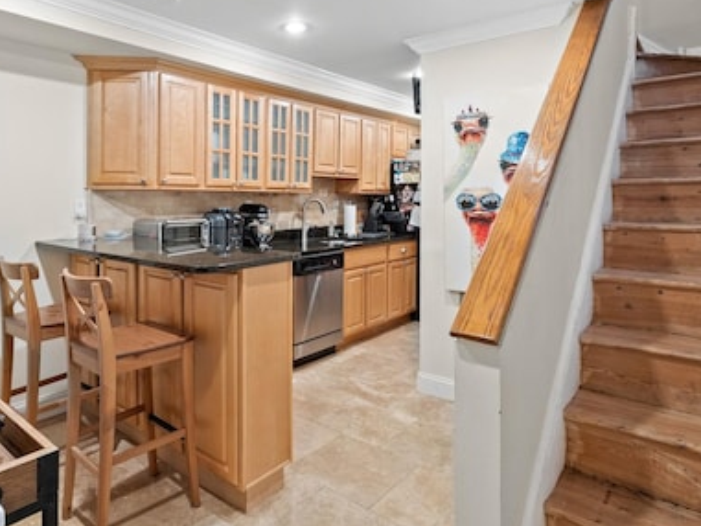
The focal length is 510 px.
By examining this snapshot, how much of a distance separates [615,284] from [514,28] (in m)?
1.82

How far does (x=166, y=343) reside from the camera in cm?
205

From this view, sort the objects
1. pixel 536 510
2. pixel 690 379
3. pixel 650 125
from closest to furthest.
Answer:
1. pixel 536 510
2. pixel 690 379
3. pixel 650 125

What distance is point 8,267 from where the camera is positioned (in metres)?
2.42

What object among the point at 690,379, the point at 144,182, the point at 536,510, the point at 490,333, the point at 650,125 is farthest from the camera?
the point at 144,182

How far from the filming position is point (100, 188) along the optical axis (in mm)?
3241

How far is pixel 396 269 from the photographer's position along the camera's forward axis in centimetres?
535

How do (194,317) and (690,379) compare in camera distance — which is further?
(194,317)

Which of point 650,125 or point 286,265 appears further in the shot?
point 650,125

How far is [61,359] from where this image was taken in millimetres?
3061

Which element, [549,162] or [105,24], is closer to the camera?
[549,162]

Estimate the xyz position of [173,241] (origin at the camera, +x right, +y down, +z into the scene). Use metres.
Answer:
(-1.23, -0.14, 3.37)

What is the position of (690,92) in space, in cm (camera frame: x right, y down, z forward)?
(166, -84, 287)

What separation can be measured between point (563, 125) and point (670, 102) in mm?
1609

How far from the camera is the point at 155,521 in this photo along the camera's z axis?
78.8 inches

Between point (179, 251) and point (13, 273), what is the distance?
883 millimetres

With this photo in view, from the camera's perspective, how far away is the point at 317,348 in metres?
4.24

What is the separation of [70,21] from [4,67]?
578 mm

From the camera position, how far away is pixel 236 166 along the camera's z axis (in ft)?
12.8

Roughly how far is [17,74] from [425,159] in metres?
2.61

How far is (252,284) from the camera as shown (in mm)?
2109

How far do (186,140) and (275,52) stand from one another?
3.06ft

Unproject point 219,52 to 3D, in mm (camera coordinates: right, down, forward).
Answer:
(-912, -1440, 3440)
